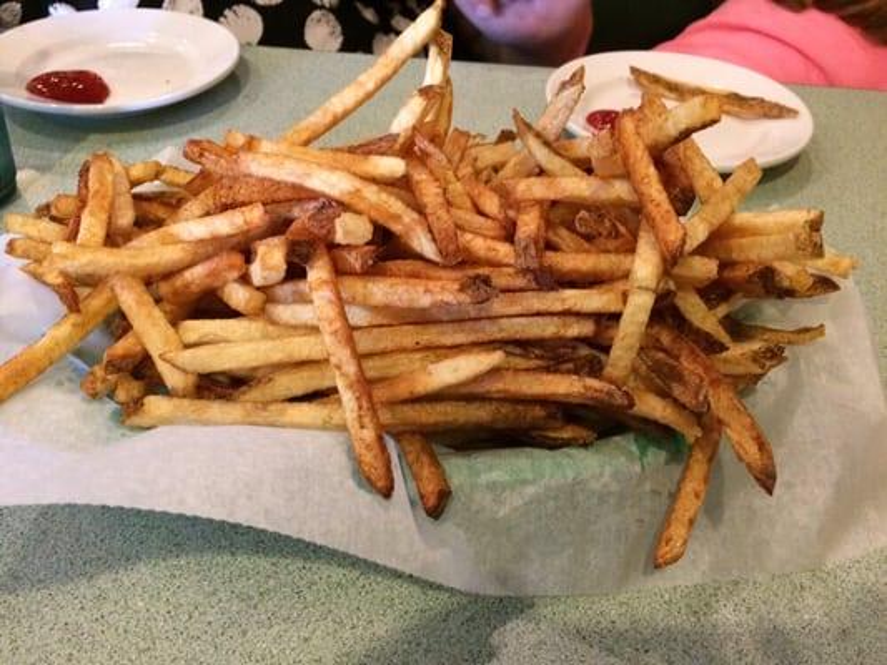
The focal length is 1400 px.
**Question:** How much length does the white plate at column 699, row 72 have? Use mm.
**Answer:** Around 150 mm

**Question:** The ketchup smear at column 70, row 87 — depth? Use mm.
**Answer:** Around 787 mm

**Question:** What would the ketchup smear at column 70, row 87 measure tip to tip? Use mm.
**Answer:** Around 46 mm

